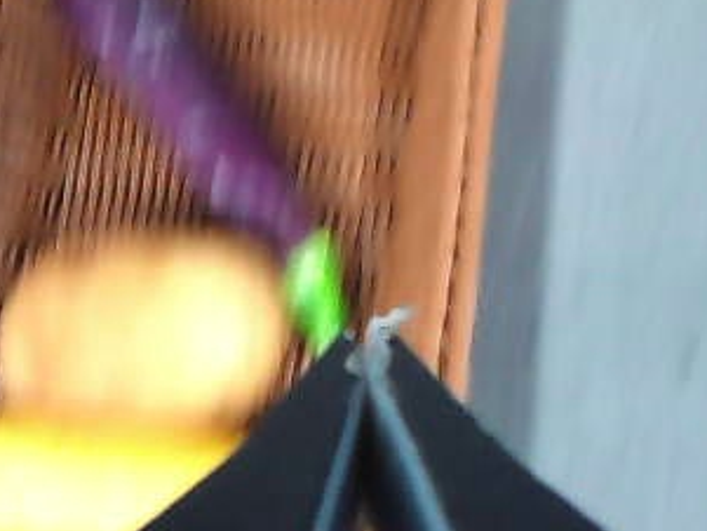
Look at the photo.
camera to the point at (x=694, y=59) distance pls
37.9cm.
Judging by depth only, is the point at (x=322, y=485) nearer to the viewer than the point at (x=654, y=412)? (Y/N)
Y.
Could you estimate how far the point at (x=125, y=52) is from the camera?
35.4cm.
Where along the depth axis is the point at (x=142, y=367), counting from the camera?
31.9cm.
